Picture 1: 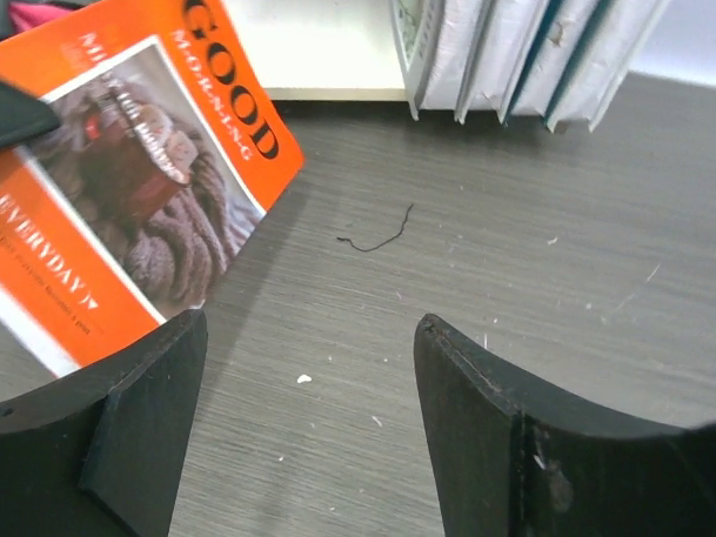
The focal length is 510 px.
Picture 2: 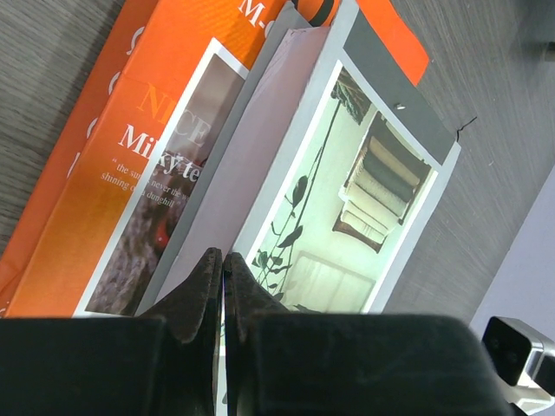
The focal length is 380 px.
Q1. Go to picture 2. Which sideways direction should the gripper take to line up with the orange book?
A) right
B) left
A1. B

